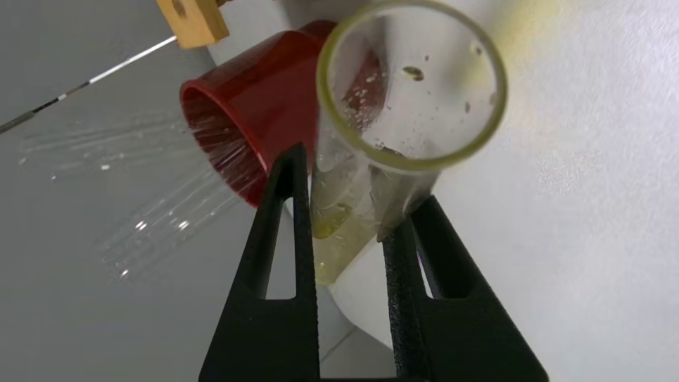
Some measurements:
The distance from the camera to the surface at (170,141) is 16 inches.
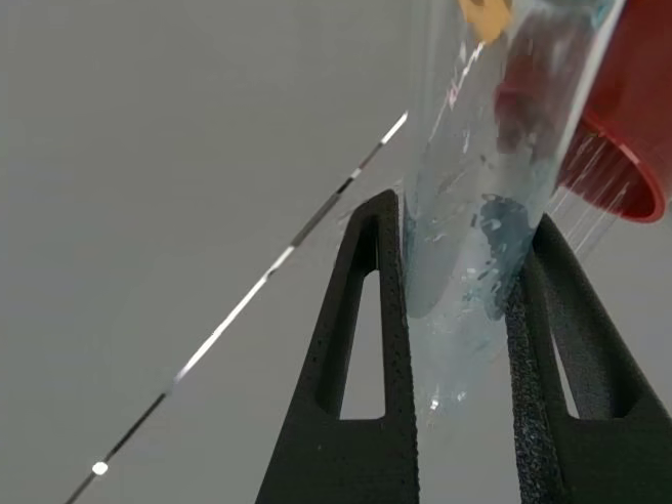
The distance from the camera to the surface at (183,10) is 16 inches.
